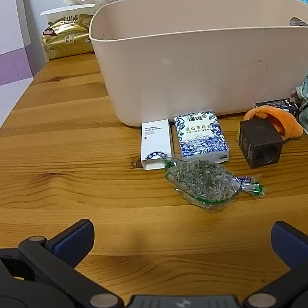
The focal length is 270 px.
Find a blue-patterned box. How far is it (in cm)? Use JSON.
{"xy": [201, 137], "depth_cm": 27.2}
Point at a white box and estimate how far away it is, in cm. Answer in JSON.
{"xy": [156, 144], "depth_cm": 28.1}
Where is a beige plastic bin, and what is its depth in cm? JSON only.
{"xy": [216, 67], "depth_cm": 26.2}
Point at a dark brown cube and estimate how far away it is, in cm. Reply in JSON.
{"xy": [261, 143], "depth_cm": 24.9}
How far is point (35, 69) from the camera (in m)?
0.67
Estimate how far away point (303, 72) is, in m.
0.29
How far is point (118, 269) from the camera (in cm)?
20.3
